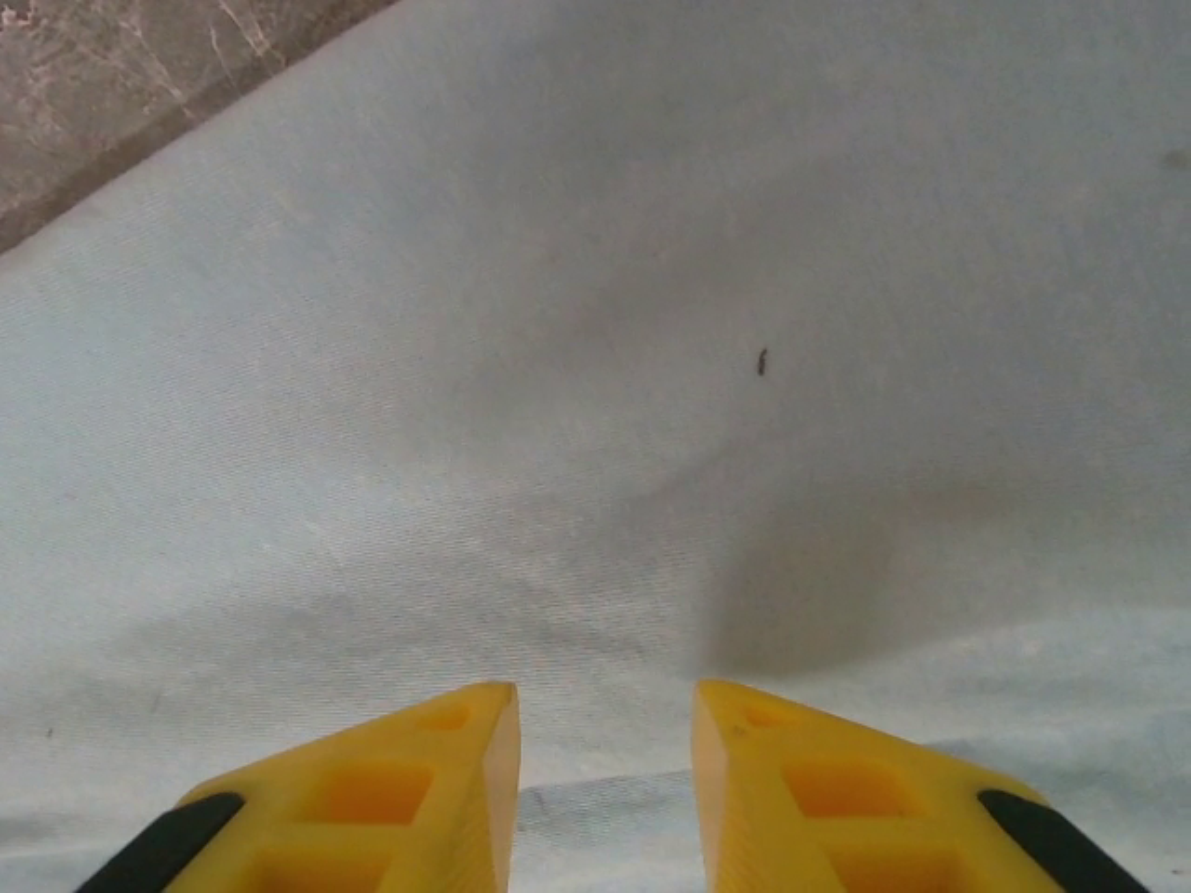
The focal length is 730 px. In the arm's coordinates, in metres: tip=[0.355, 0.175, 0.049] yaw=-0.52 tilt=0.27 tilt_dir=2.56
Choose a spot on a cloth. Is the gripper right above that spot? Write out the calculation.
Cloth: pixel (391, 410)
Going straight down, the gripper lands at: (655, 578)
Offset right in the image ~ -0.044 m
Offset up in the image ~ 0.027 m
Image right, in the arm's axes = (cos(yaw), sin(yaw)) = (cos(-0.52), sin(-0.52)) = (0.868, -0.497)
Image up, in the arm's axes = (-sin(yaw), cos(yaw)) = (0.497, 0.868)
Move = offset right * image right + offset up * image up = -0.044 * (0.868, -0.497) + 0.027 * (0.497, 0.868) = (-0.025, 0.045) m
Goal = tip + move = (0.355, 0.175) + (-0.025, 0.045) = (0.330, 0.220) m
Distance to move = sqrt((-0.025)**2 + 0.045**2) = 0.051 m
Lined up (within 0.02 m)? 0.051 >= 0.02, so no
